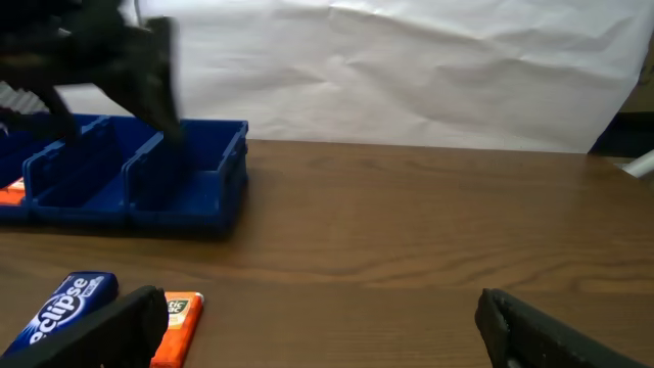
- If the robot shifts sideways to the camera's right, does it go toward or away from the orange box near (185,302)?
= away from
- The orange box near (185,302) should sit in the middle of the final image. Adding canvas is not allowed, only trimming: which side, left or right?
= right
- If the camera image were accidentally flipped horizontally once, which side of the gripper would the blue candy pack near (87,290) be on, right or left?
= right
